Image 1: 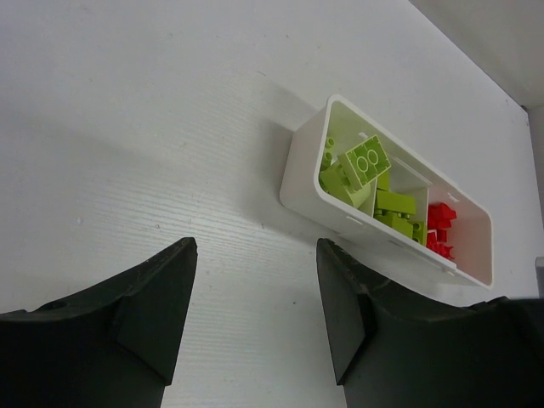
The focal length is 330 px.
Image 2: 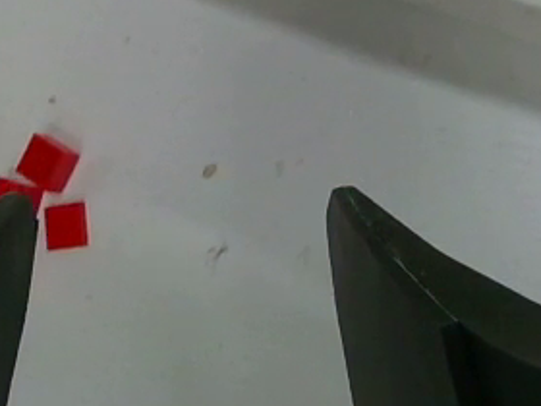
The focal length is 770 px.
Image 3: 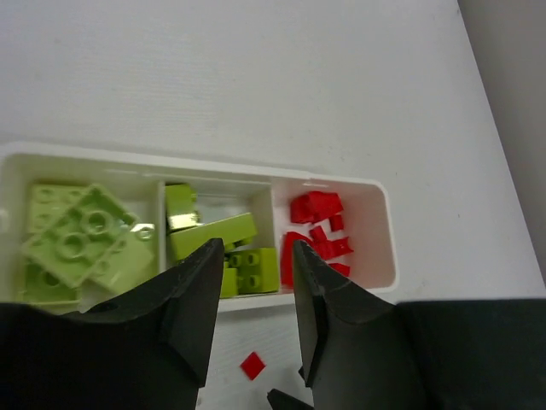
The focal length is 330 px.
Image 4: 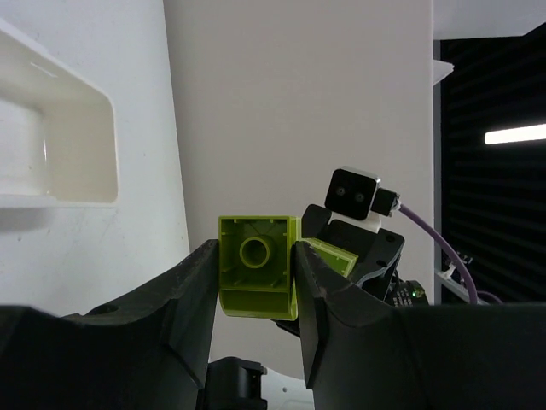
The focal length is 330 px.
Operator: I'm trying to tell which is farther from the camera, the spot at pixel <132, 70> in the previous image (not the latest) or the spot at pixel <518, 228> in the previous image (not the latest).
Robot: the spot at pixel <518, 228> in the previous image (not the latest)
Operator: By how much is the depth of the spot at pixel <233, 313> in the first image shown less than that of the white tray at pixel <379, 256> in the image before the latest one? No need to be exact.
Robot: 0.05 m
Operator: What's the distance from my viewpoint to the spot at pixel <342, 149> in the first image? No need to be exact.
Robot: roughly 0.34 m
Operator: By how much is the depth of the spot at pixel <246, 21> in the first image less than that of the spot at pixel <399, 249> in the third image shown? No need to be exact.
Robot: 0.07 m
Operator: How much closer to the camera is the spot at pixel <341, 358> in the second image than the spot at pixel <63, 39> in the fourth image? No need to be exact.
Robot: 0.08 m
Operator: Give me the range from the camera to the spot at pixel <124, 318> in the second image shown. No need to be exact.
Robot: roughly 0.26 m
